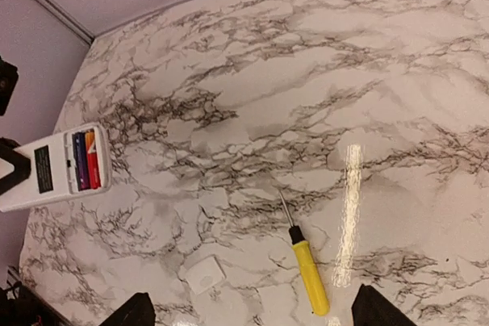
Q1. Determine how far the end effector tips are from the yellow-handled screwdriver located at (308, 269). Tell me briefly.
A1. Straight-line range from the fingertips to the yellow-handled screwdriver located at (308, 269): 189 millimetres.

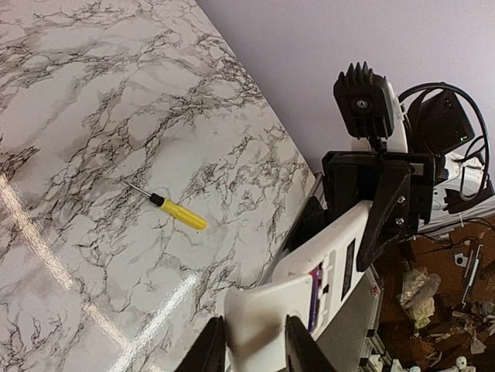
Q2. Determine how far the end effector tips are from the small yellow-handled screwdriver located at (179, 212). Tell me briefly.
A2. Straight-line range from the fingertips to the small yellow-handled screwdriver located at (179, 212): 304 millimetres.

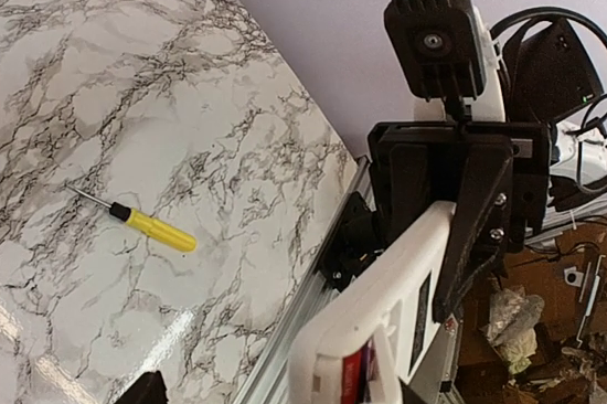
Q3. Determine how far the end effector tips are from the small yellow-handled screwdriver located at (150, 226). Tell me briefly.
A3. Straight-line range from the fingertips to the small yellow-handled screwdriver located at (150, 226): 290 millimetres.

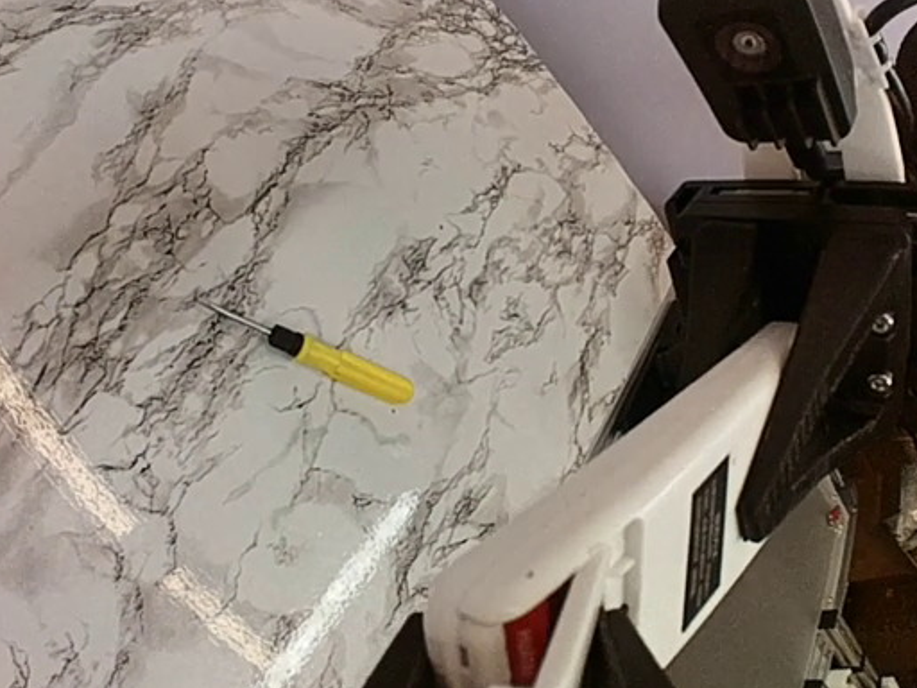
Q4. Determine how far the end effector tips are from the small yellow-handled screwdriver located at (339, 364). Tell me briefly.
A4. Straight-line range from the fingertips to the small yellow-handled screwdriver located at (339, 364): 283 millimetres.

